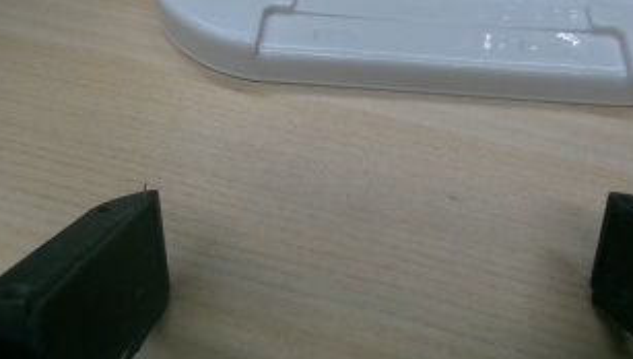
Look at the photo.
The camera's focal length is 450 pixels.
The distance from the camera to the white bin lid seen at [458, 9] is 4.8 inches.
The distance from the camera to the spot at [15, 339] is 2.1 inches.
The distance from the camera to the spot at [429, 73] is 4.5 inches.
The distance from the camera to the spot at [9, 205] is 4.3 inches.
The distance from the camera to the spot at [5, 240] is 4.2 inches.
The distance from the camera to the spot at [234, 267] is 4.0 inches.
